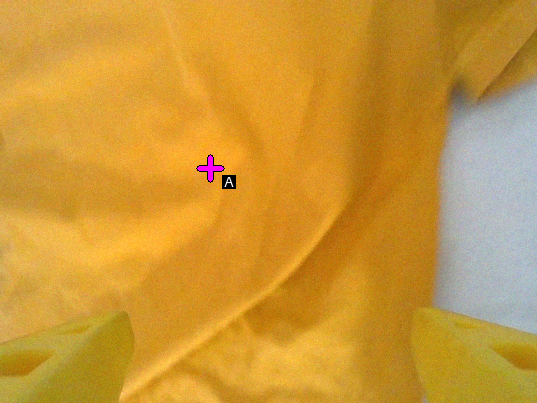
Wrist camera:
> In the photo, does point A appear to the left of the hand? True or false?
True.
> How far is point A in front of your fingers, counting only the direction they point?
15.5 cm.
